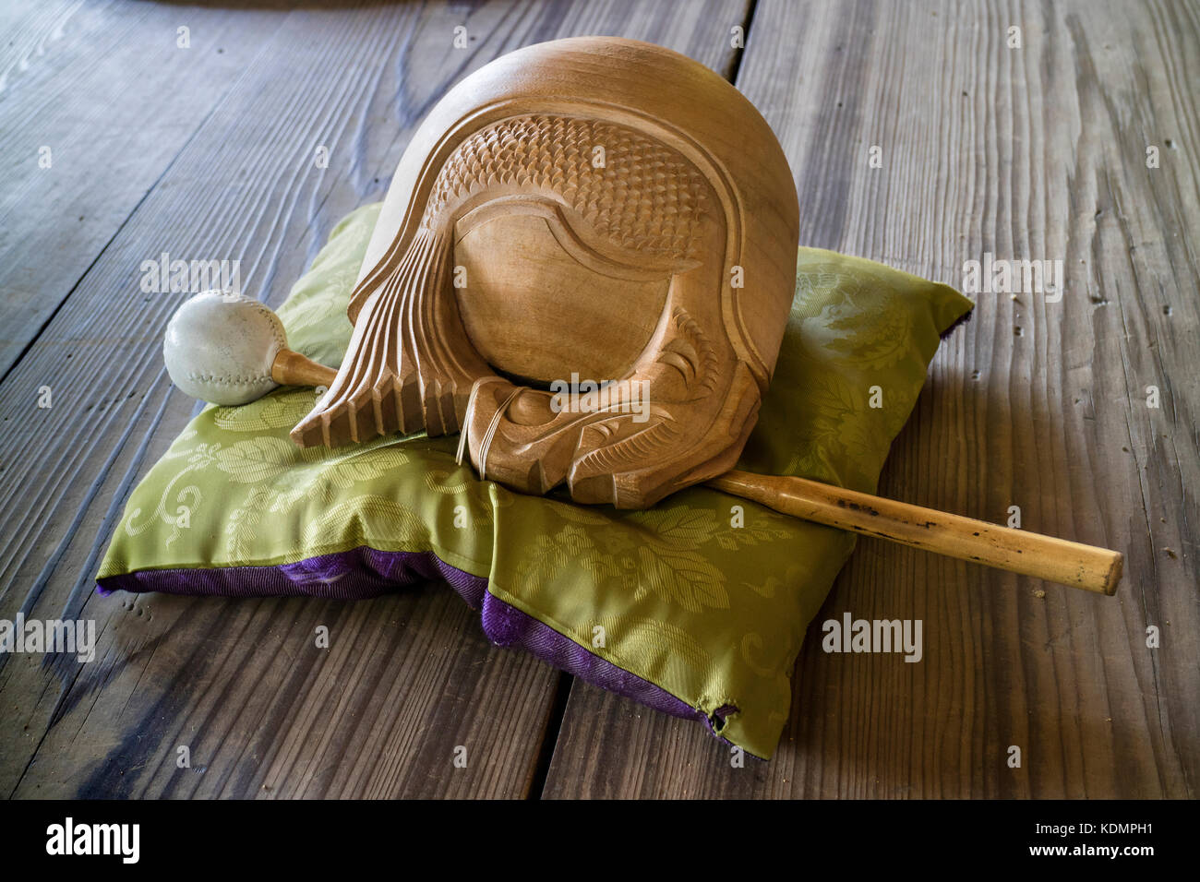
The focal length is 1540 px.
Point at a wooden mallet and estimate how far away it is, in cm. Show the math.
Pixel: (257, 363)
Edge pixels: (171, 335), (1114, 579)
Span in pixels = √((1114 − 171)² + (579 − 335)²) = 974 px
True span ≈ 36.3 cm
Distance from the camera = focal length × true span / span in pixels = 1540 × 36.3 / 974 = 57.4 cm
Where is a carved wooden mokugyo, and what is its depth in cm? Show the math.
Pixel: (576, 275)
Edge pixels: (339, 444), (742, 99)
Span in pixels = √((742 − 339)² + (444 − 99)²) = 531 px
True span ≈ 19.5 cm
Distance from the camera = focal length × true span / span in pixels = 1540 × 19.5 / 531 = 56.6 cm
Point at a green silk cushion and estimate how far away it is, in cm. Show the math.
Pixel: (559, 552)
Edge pixels: (115, 528), (871, 486)
Span in pixels = √((871 − 115)² + (528 − 486)²) = 757 px
True span ≈ 28.5 cm
Distance from the camera = focal length × true span / span in pixels = 1540 × 28.5 / 757 = 58.0 cm
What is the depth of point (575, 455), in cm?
56.3
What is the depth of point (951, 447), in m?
0.648
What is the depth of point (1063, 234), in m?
0.757
